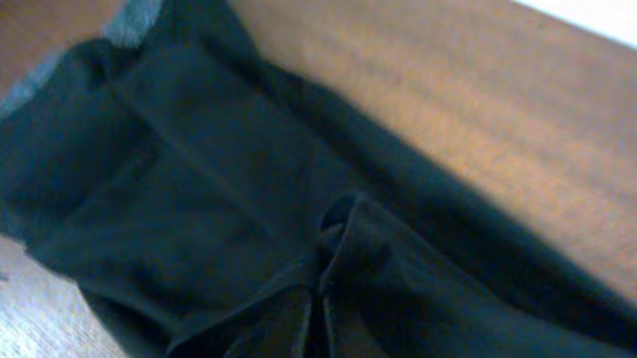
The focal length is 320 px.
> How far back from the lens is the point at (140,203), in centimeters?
I'd say 16.6 cm.
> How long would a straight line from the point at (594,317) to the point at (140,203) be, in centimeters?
It comes to 23.7 cm.
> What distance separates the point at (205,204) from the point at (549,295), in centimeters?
Around 18.4 cm, point to point.
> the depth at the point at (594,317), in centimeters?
The point at (594,317) sits about 16.0 cm away.
